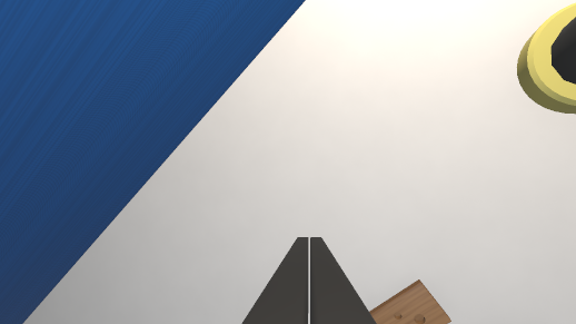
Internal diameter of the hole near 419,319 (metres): 0.010
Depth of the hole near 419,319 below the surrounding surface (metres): 0.007
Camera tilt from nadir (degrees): 23
